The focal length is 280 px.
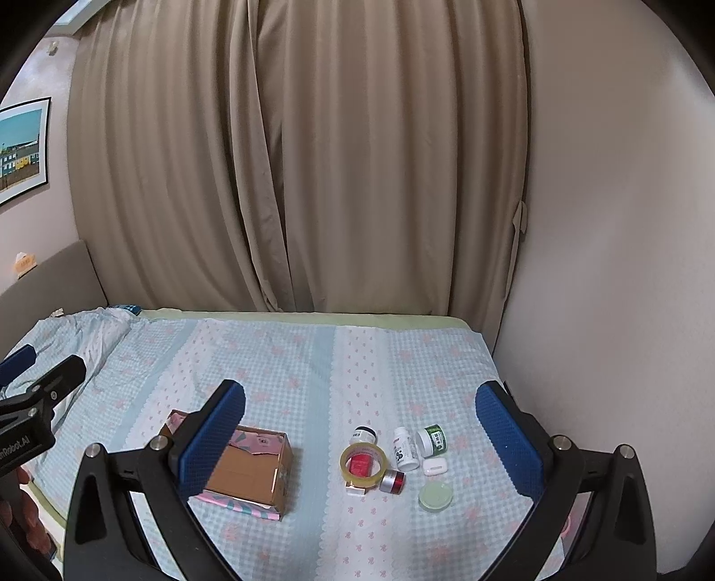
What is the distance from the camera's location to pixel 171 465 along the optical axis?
0.183 ft

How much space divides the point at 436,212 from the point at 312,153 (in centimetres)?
40.9

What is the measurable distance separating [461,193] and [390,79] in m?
0.399

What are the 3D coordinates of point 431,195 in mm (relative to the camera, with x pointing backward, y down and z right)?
(-742, -319, 214)

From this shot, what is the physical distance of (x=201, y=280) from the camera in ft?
3.056

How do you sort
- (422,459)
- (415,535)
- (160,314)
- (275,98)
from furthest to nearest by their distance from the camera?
(160,314), (275,98), (422,459), (415,535)

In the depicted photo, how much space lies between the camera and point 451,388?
67.7 cm

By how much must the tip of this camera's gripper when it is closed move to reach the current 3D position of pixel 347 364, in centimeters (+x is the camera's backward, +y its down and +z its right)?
(-63.7, 13.5, -3.2)

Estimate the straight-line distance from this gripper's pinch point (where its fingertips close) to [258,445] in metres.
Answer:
0.494

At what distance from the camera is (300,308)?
1038 mm

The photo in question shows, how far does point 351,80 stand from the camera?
56.7cm

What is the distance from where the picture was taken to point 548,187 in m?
0.598

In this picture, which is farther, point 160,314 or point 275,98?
point 160,314

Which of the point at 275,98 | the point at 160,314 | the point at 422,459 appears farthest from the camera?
the point at 160,314

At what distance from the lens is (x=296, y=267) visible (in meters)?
0.933

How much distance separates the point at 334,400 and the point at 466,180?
720 mm

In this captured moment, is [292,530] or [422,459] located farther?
[422,459]

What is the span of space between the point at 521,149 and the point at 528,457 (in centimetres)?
85.5

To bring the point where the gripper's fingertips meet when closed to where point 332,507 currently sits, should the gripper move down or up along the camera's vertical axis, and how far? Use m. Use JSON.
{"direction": "down", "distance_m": 0.361}

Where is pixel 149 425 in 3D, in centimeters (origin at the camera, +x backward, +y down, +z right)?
(-52.0, 32.6, -55.7)

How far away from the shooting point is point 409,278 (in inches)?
35.26

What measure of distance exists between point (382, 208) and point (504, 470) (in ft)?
2.483

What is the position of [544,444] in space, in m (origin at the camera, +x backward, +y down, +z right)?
(-0.063, 0.045, 0.059)

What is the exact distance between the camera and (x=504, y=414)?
0.084 m

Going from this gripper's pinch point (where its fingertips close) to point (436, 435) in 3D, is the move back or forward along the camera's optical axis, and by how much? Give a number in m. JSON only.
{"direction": "forward", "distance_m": 0.378}

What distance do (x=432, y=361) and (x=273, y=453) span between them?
502mm

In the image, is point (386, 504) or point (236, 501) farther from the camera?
point (386, 504)
